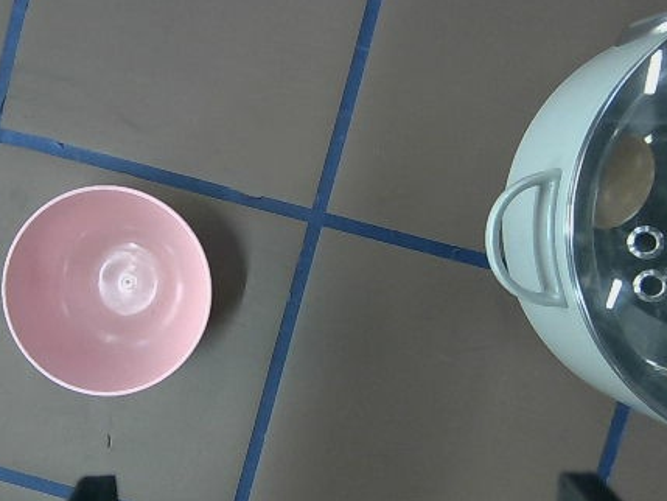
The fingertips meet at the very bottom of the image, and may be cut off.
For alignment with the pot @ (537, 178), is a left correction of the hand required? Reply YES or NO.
NO
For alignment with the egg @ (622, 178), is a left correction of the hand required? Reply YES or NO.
NO
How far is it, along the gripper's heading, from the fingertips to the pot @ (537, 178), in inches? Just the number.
9.0
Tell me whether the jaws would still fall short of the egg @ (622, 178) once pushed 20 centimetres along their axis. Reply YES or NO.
YES
